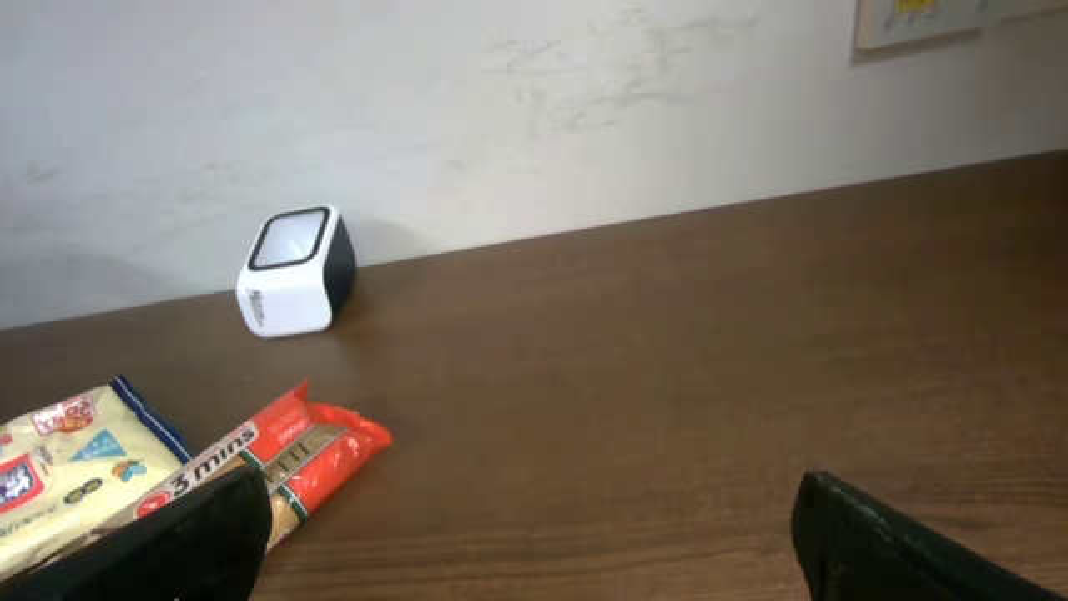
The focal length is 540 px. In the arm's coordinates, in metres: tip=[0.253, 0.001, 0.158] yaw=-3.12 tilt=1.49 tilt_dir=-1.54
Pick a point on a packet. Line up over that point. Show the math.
Packet: at (90, 449)
Where the gripper would land: below the picture
Error right in the picture ≈ -0.330 m
Error up in the picture ≈ 0.201 m
Picture right, in the arm's axes = (cos(yaw), sin(yaw)) = (cos(-3.12), sin(-3.12)) = (-1.000, -0.022)
Picture up, in the arm's axes = (-sin(yaw), cos(yaw)) = (0.022, -1.000)
Move = error right · picture right + error up · picture up = -0.330 · (-1.000, -0.022) + 0.201 · (0.022, -1.000) = (0.334, -0.194) m
Goal = tip + move = (0.253, 0.001) + (0.334, -0.194) = (0.587, -0.193) m
Distance to move = √(0.334² + (-0.194)²) = 0.386 m
Lined up before the move (within 0.02 m)? 0.386 ≥ 0.02, so no
